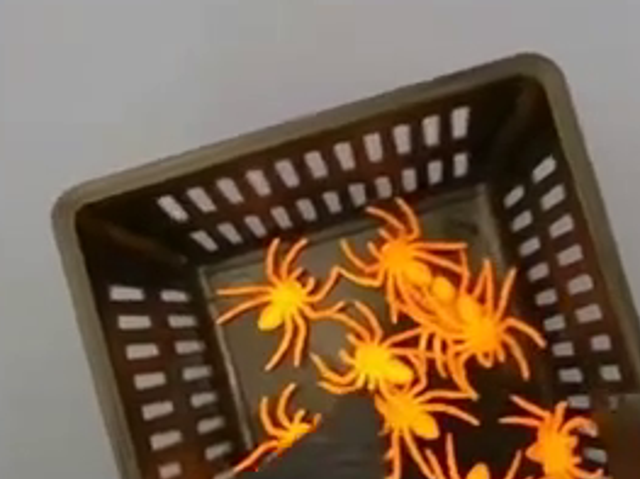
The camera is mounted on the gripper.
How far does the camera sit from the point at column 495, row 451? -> ~195 mm
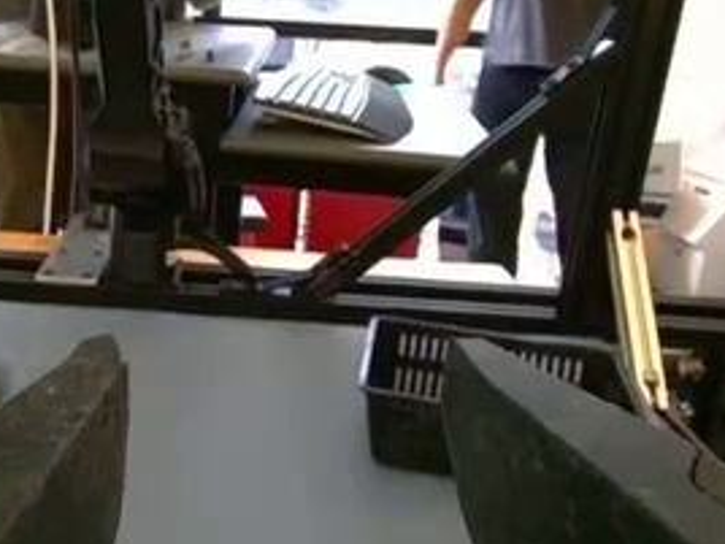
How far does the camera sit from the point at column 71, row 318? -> ~652 mm
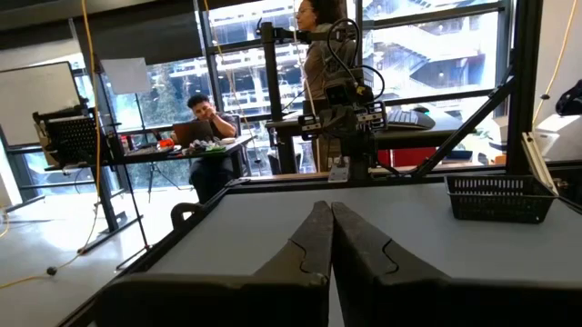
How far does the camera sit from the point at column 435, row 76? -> ~3186 mm
